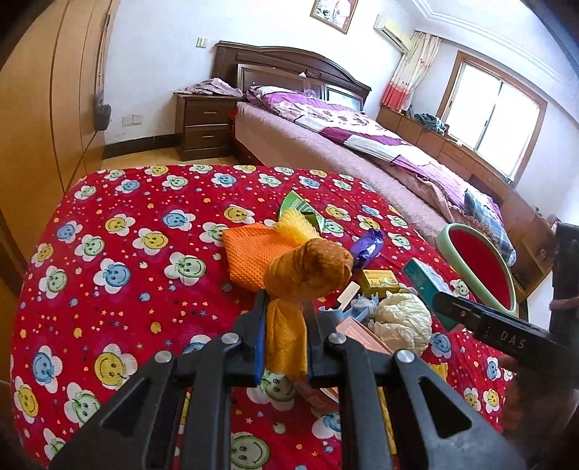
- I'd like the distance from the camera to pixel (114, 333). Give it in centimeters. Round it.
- 12 centimetres.
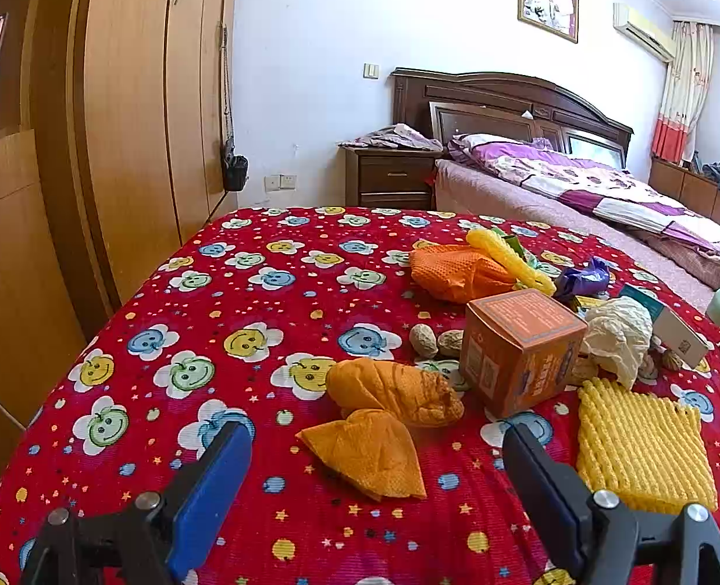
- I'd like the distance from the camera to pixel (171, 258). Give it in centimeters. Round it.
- 34 centimetres.
